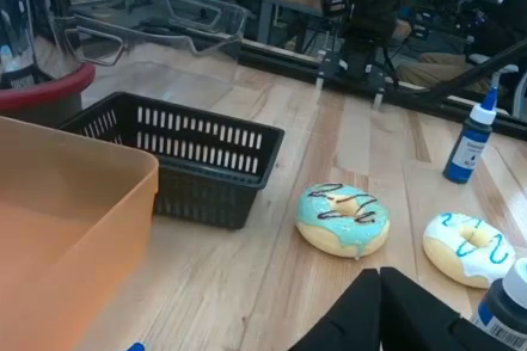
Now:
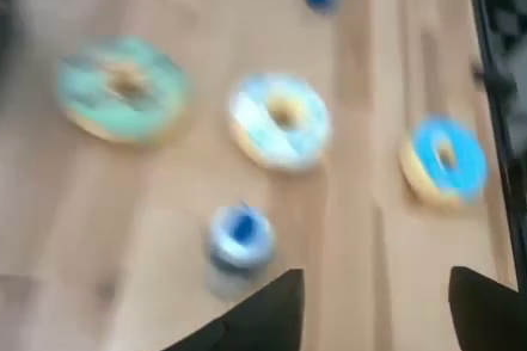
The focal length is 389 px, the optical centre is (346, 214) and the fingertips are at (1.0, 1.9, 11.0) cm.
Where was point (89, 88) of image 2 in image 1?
[324, 208]
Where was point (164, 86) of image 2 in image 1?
[378, 211]
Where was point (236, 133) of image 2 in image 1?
[436, 251]
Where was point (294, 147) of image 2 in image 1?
[492, 259]
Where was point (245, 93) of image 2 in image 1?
[439, 221]
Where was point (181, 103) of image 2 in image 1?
[389, 225]
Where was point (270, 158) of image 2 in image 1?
[472, 268]
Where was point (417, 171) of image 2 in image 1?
out of view
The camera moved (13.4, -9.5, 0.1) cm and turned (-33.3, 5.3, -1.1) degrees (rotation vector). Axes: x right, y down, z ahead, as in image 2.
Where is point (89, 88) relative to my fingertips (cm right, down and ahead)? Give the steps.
In image 1: (324, 208)
Lens distortion: small
Corrected for the turn = (324, 208) rotated by (33.3, -5.3, 1.1) degrees = (281, -53)
Parallax in x = 281 - 89 = 192 px
Pixels from centre = 281 - 346 = -65 px
Depth = (focal length × move right - pixels from centre × move ahead) / parallax = (389 × 13.4 - (-65) × 0.1) / 192 = (5212.6 - (-6.5)) / 192 = 5219.1 / 192 = 27.2 cm
Right of the camera ≈ -18.3 cm
Down from the camera ≈ -9.0 cm
From the fingertips = (right, down, depth) - fingertips = (-18.3, -9.0, 27.2) - (1.0, 1.9, 11.0) = (-19.3, -10.9, 16.2) cm
Between the fingers? no
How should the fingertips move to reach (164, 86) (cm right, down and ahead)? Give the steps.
In image 1: (378, 211)
Lens distortion: small
Corrected for the turn = (378, 211) rotated by (33.3, -5.3, 1.1) degrees = (346, -45)
Parallax in x = 346 - 164 = 182 px
Pixels from centre = 346 - 346 = 0 px
Depth = (focal length × move right - pixels from centre × move ahead) / parallax = (389 × 13.4 - 0 × 0.1) / 182 = (5212.6 - 0) / 182 = 5212.6 / 182 = 28.6 cm
Right of the camera ≈ -13.6 cm
Down from the camera ≈ -9.6 cm
From the fingertips = (right, down, depth) - fingertips = (-13.6, -9.6, 28.6) - (1.0, 1.9, 11.0) = (-14.6, -11.5, 17.6) cm
Between the fingers? no
